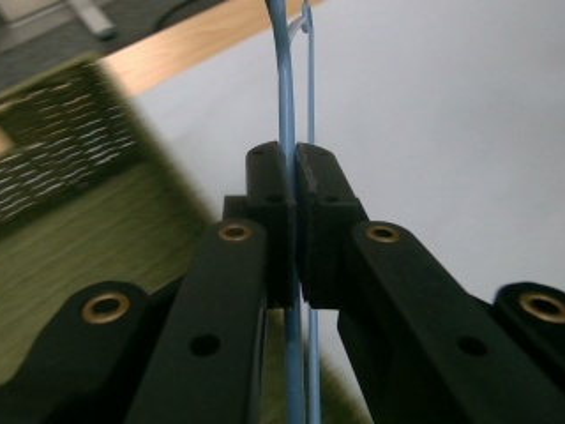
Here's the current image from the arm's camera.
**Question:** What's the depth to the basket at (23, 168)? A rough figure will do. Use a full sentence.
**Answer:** The basket at (23, 168) has a depth from the camera of 0.30 m.

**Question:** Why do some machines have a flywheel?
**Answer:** A flywheel stores spinning energy and helps keep the machine's speed steady.

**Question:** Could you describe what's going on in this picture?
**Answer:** A black two-fingered gripper is pinching something thin, blue and cord-like that runs up and down through the view. To the left is a greenish bin with slotted sides, and a broad white surface fills the right. A strip of wood and a dark floor show near the top left.

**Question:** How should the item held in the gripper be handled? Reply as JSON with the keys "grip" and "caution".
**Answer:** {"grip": "Pinch it firmly between the two fingers and move it slowly", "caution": "Keep the loose lengths from snagging on nearby things"}

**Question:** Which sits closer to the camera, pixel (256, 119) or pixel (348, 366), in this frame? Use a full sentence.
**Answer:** Between pixel (348, 366) and pixel (256, 119), the nearer to the camera turns out to be pixel (348, 366).

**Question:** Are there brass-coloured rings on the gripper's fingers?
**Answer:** Yes, around the holes.

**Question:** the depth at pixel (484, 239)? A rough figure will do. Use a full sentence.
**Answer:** Seen from the camera, pixel (484, 239) lies at a depth of 0.34 m.

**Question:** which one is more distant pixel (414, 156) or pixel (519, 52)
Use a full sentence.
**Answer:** In terms of distance to the camera, between pixel (414, 156) and pixel (519, 52) the larger belongs to pixel (519, 52).

